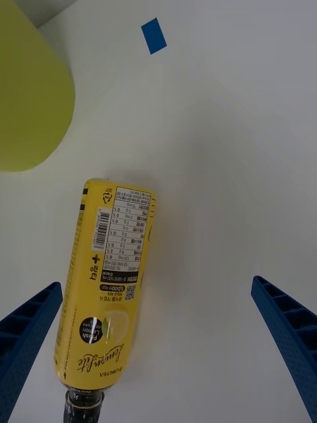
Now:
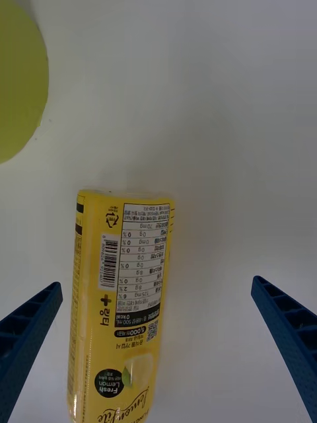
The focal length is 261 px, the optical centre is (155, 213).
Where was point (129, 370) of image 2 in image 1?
[107, 321]
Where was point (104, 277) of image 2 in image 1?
[97, 240]
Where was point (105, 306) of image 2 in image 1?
[95, 263]
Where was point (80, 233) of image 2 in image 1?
[83, 209]
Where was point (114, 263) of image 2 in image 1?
[105, 230]
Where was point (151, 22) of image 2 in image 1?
[151, 75]
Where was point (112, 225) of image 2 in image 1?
[107, 201]
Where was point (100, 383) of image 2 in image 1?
[84, 329]
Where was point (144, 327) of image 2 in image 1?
[123, 286]
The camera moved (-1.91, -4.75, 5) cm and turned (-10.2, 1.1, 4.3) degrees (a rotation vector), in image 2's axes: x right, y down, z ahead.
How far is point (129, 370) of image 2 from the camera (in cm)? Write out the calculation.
Match in image 1: (107, 321)
Lens distortion: small
With the camera's turn undone = (107, 321) rotated by (10.2, -1.1, -4.3) degrees = (111, 273)
Disparity in y = 273 - 370 = -97 px
Pixels from centre = 273 - 213 = 60 px
Depth = (focal length × move down - pixels from centre × move ahead) / disparity = (261 × (-4.75) - 60 × 5) / (-97) = (-1239.75 - 300) / (-97) = -1539.75 / (-97) = 15.9 cm
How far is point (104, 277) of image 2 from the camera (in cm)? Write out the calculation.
Match in image 1: (97, 240)
Lens distortion: small
With the camera's turn undone = (97, 240) rotated by (10.2, -1.1, -4.3) degrees = (92, 198)
Disparity in y = 198 - 277 = -79 px
Pixels from centre = 198 - 213 = -15 px
Depth = (focal length × move down - pixels from centre × move ahead) / disparity = (261 × (-4.75) - (-15) × 5) / (-79) = (-1239.75 - (-75)) / (-79) = -1164.75 / (-79) = 14.7 cm
